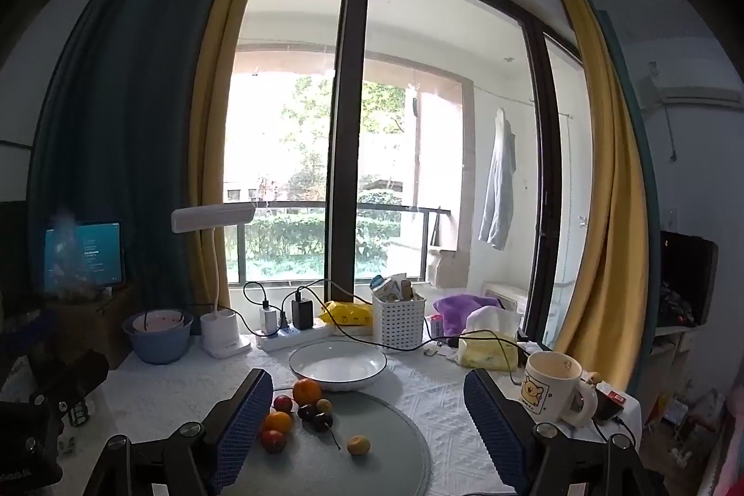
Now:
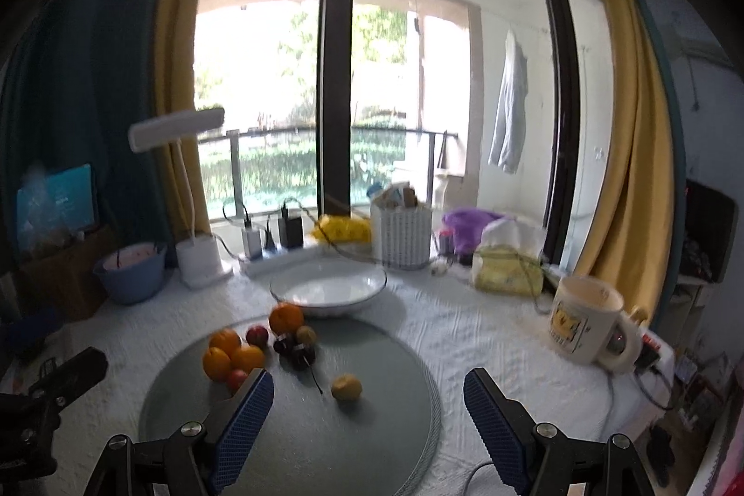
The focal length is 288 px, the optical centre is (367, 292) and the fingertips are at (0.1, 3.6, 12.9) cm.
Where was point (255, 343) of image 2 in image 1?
[282, 409]
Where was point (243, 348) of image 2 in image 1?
[272, 413]
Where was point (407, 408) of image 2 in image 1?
[404, 459]
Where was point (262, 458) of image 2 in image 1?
[294, 494]
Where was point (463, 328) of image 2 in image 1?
[449, 400]
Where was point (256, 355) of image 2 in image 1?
[284, 418]
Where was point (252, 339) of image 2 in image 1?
[279, 406]
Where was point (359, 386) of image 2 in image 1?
[368, 444]
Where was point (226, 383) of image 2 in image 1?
[260, 440]
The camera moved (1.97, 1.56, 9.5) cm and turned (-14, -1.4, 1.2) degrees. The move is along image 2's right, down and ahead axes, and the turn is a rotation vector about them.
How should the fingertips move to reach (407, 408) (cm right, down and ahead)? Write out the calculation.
Match in image 1: (404, 459)
Lens distortion: too large to triangulate
Depth: about 25.2 cm
Right of the camera: about 3.8 cm
Down from the camera: about 10.8 cm
From the fingertips = (right, down, depth) - fingertips = (3.8, 10.8, 25.2) - (0.1, 3.6, 12.9) = (3.7, 7.2, 12.3) cm
Would the fingertips close on that exact spot? no
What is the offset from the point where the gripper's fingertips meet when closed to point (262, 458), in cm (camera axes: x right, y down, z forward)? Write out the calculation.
Match in image 1: (294, 494)
Lens distortion: too large to triangulate
Depth: about 19.6 cm
Right of the camera: about -8.6 cm
Down from the camera: about 13.6 cm
From the fingertips = (right, down, depth) - fingertips = (-8.6, 13.6, 19.6) - (0.1, 3.6, 12.9) = (-8.7, 10.0, 6.7) cm
Would the fingertips close on that exact spot? no
